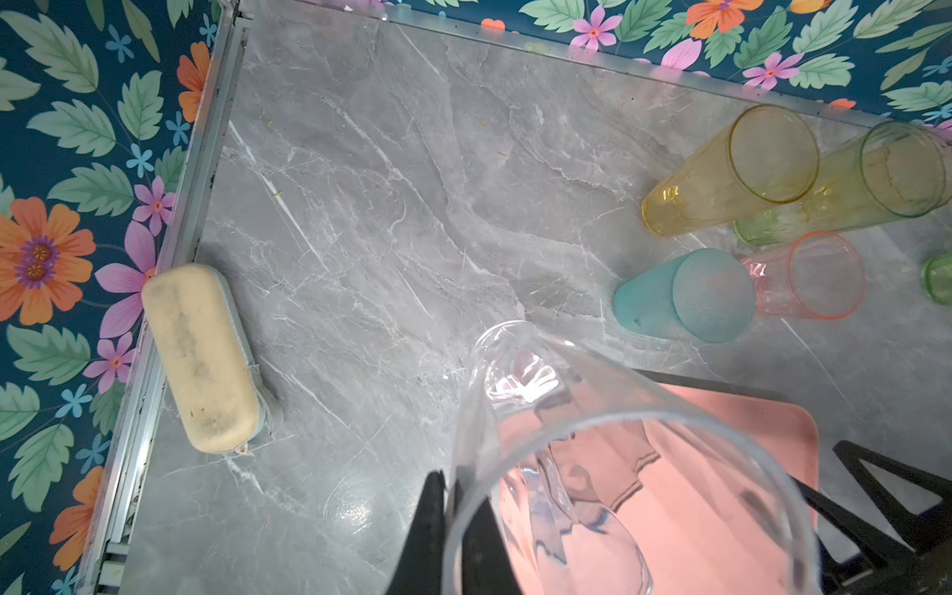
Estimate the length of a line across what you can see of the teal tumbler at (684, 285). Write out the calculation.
Actual size ≈ 7.0 cm
Opposite edges: (684, 255), (684, 339)
Size in the image = 339 − 255 = 84 px
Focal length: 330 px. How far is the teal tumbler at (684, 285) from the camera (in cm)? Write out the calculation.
Depth = focal length × actual size / size in the image = 330 × 7.0 / 84 = 27.5 cm
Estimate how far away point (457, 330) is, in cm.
39.0
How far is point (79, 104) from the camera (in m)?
0.312
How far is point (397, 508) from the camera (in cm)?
36.6
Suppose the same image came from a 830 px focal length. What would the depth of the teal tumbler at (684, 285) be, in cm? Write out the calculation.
Depth = focal length × actual size / size in the image = 830 × 7.0 / 84 = 69.2 cm
